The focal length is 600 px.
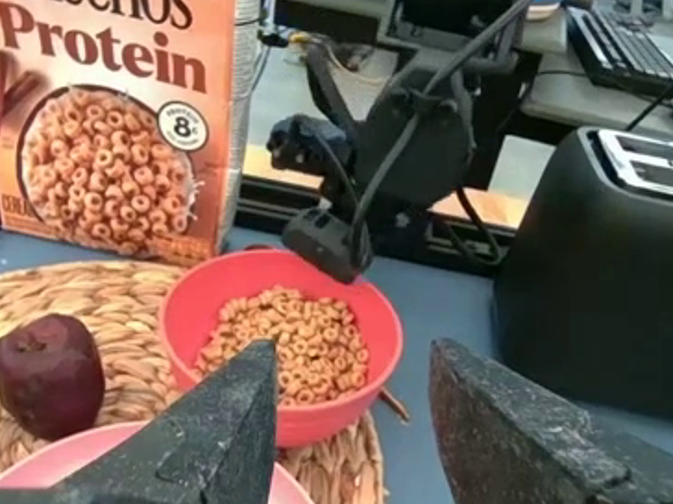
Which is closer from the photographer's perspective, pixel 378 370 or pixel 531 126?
pixel 378 370

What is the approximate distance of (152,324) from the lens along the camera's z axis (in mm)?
449

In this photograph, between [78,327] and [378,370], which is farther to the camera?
[378,370]

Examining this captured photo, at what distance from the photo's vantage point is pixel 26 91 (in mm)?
462

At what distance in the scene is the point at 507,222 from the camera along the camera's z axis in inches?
26.43

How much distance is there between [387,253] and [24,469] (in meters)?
0.375

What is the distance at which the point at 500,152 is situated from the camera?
0.901 metres

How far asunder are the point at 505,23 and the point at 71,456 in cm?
34.6

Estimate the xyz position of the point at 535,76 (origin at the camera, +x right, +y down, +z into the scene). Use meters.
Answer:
(0.301, -0.267, 0.930)

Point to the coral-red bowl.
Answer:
[287,344]

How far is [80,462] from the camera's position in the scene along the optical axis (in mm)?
321

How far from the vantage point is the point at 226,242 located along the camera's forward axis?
1.857 feet

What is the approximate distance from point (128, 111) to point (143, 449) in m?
0.437

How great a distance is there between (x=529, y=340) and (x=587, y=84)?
620 mm

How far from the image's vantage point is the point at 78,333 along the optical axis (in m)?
0.341

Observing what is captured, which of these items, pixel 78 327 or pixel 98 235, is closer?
pixel 78 327

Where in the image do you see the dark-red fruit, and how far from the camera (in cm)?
[48,372], 31.6 cm

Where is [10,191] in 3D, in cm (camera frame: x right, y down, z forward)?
(-28.4, -5.3, 50.5)

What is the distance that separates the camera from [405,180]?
0.353m
